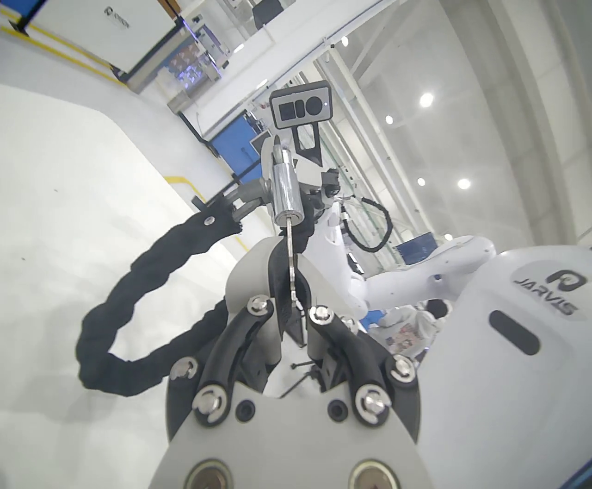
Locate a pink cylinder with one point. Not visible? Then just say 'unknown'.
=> unknown
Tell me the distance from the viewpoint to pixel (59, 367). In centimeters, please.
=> 19.5 centimetres
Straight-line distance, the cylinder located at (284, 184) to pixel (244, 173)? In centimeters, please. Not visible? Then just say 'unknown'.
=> 256.5 centimetres
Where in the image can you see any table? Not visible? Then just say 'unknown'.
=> (70, 184)
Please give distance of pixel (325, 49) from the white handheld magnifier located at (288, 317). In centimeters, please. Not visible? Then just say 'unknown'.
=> unknown
